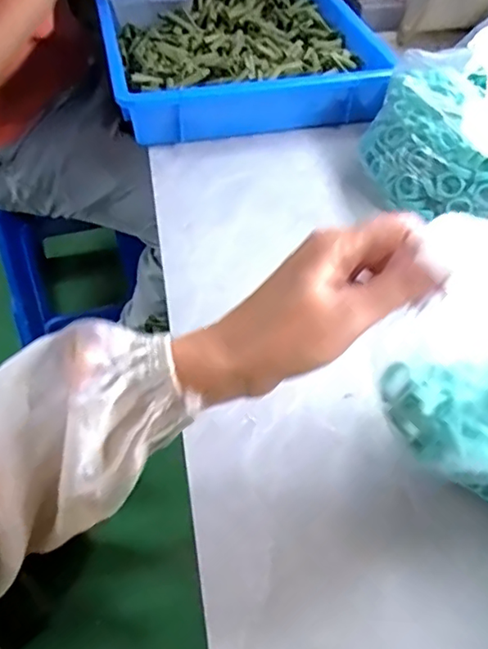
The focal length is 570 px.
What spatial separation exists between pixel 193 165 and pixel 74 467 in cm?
50.6

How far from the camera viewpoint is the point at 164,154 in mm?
722

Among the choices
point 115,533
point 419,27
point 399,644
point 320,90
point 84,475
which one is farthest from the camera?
point 115,533

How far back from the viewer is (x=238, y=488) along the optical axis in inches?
16.44

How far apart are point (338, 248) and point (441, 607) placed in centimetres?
25.5

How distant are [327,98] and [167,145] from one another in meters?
0.222

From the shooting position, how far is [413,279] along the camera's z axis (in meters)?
0.294

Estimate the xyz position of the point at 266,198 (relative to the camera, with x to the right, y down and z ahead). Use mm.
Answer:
(27, -149, 665)

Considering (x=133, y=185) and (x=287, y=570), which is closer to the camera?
(x=287, y=570)

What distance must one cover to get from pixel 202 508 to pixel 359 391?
0.171 meters

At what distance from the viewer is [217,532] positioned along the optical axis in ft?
1.302

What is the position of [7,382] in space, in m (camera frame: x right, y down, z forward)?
(-0.119, 0.029, 0.288)

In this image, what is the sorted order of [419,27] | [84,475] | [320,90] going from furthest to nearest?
[419,27], [320,90], [84,475]

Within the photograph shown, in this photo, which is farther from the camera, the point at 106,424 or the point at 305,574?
the point at 305,574

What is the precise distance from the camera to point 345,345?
0.290 meters

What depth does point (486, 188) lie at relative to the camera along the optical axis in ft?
1.918

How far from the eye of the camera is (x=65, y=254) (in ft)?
5.478

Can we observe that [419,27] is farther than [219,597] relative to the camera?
Yes

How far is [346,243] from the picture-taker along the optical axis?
0.964 ft

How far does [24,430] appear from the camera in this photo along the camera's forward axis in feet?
0.909

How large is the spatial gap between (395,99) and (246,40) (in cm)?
31.9

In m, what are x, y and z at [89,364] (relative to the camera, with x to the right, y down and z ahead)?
(-0.074, 0.019, 0.272)

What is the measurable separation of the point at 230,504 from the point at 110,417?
164mm
